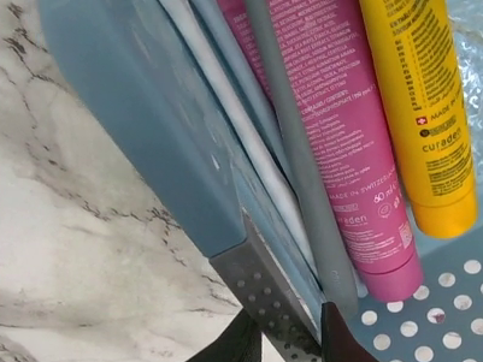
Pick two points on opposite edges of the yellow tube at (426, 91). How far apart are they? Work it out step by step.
Real span ≈ 2.8 cm
Endpoints: (383, 101), (460, 84)
Span in the image = √((460 − 383)² + (101 − 84)²) = 79 px
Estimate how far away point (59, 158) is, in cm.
16.5
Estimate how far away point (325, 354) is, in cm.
10.9
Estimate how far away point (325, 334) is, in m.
0.115
